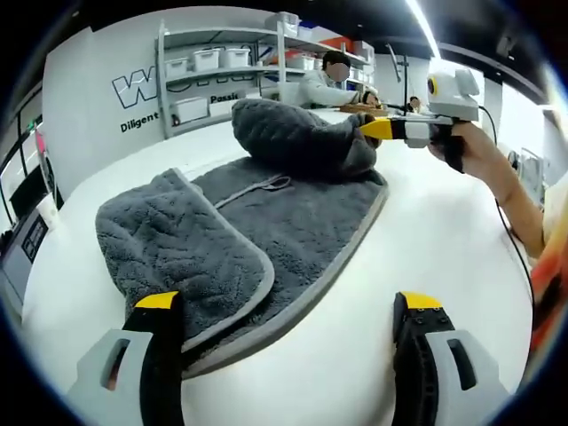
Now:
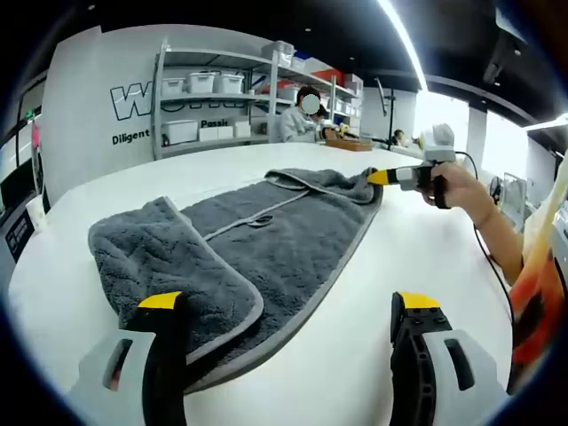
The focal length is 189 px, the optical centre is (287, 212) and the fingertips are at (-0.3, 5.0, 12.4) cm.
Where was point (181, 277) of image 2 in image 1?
[187, 252]
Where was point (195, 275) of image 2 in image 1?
[202, 247]
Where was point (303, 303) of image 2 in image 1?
[322, 270]
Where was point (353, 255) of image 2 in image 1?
[378, 216]
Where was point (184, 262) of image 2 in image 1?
[191, 234]
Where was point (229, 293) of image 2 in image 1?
[235, 267]
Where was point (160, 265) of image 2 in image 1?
[166, 241]
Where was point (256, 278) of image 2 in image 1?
[270, 243]
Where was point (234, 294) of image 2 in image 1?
[241, 267]
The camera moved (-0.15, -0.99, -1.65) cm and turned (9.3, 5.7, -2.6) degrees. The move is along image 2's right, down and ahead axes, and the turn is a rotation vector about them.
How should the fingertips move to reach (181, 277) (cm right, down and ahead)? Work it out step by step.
Match in image 1: (187, 252)
Lens distortion: too large to triangulate
Depth ≈ 13.7 cm
Right of the camera ≈ -9.1 cm
Down from the camera ≈ 5.6 cm
Offset = (right, down, depth) - fingertips = (-9.1, 5.6, 13.7) - (-0.3, 5.0, 12.4) = (-8.8, 0.6, 1.3) cm
Between the fingers? no
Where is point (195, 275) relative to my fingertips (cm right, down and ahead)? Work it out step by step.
Match in image 1: (202, 247)
Lens distortion: too large to triangulate
Depth ≈ 14.6 cm
Right of the camera ≈ -8.1 cm
Down from the camera ≈ 5.5 cm
Offset = (right, down, depth) - fingertips = (-8.1, 5.5, 14.6) - (-0.3, 5.0, 12.4) = (-7.8, 0.5, 2.2) cm
Between the fingers? no
